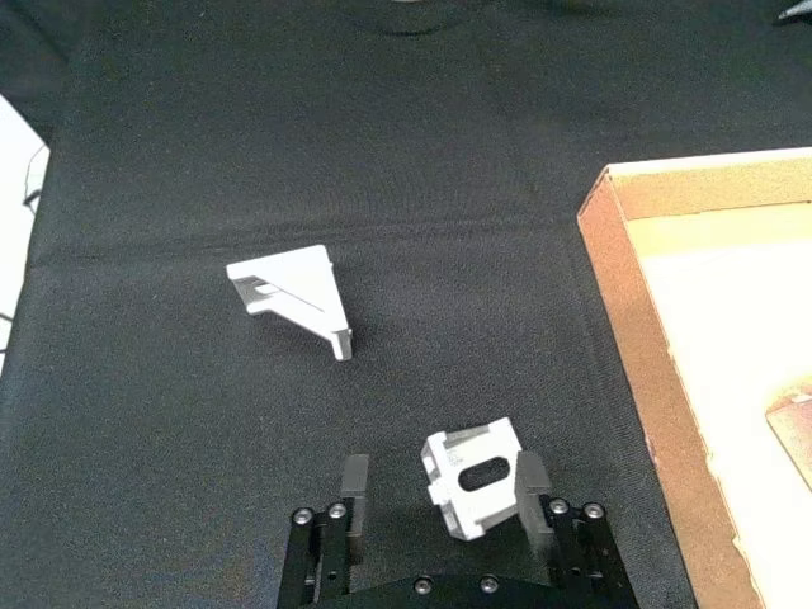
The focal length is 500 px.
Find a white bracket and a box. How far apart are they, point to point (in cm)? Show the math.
White bracket: at (440, 457), depth ≈ 16.6 cm
Box: at (698, 241), depth ≈ 25.3 cm
Difference across the image ≈ 16.1 cm
Depth difference = 25.3 - 16.6 = 8.7 cm
Straight-line distance = √(difference across the image² + depth difference²) = √(16.1² + 8.7²) = 18.3 cm
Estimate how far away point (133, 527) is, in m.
0.189
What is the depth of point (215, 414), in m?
0.208
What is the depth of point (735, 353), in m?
0.229
